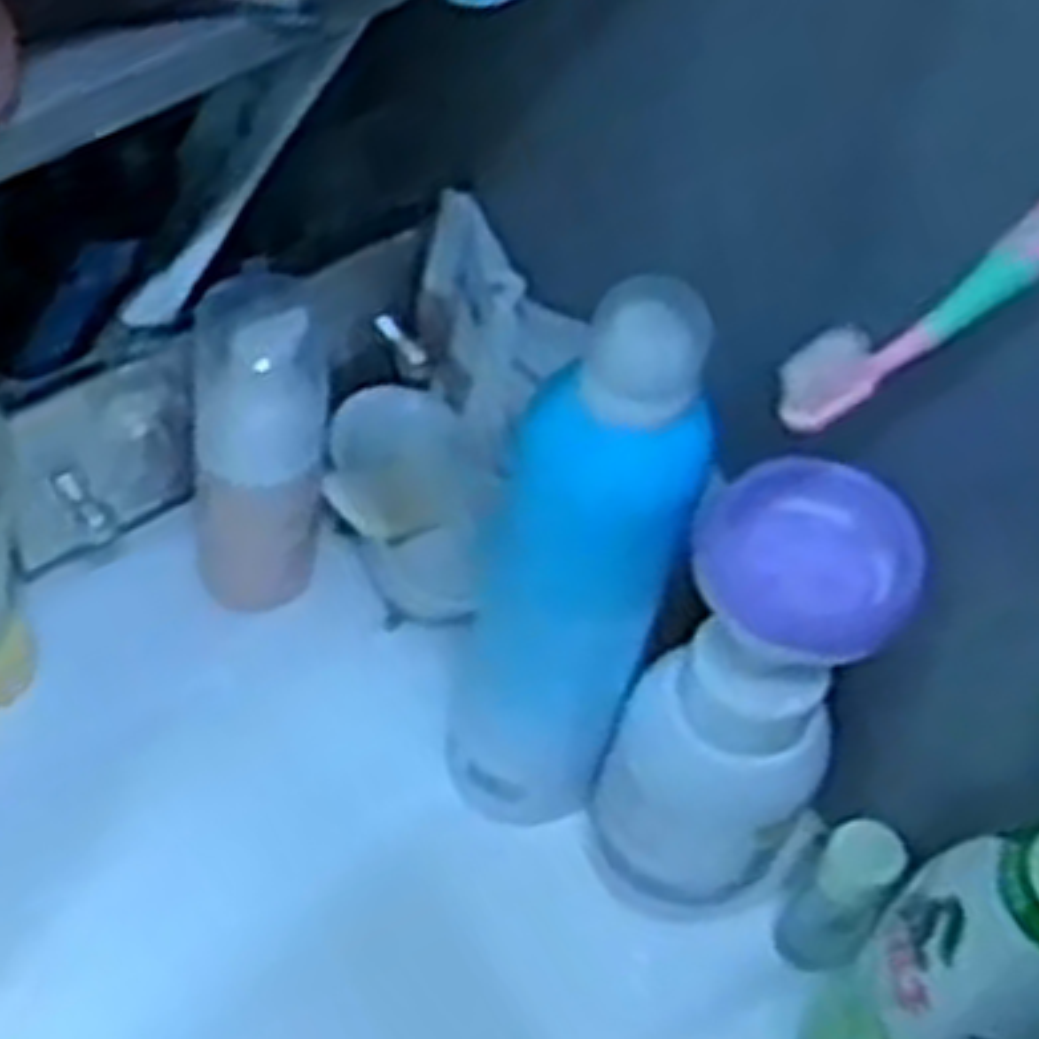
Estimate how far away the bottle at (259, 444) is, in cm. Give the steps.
Opposite edges: (259, 275), (259, 612)
True span ≈ 12.2 cm
Span in pixels = 612 − 275 = 337 px
Focal length ≈ 2030 px
Distance from the camera = focal length × true span ÷ span in pixels = 2030 × 12.2 ÷ 337 = 73.5 cm
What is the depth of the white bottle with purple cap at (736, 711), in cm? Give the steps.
Opposite edges: (854, 467), (635, 898)
True span ≈ 15.9 cm
Span in pixels = √((854 − 635)² + (898 − 467)²) = 483 px
Distance from the camera = focal length × true span ÷ span in pixels = 2030 × 15.9 ÷ 483 = 66.8 cm
